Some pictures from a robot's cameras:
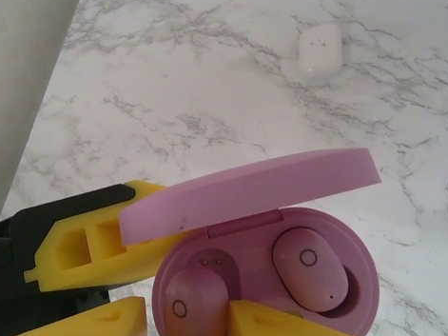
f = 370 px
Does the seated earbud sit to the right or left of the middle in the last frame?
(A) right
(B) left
A
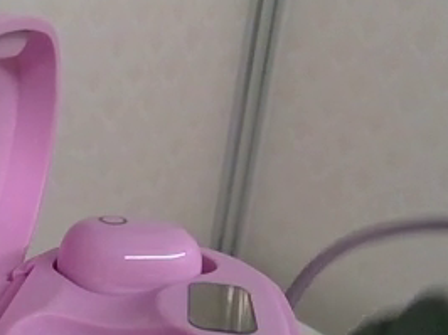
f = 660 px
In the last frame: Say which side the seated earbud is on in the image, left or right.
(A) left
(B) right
A
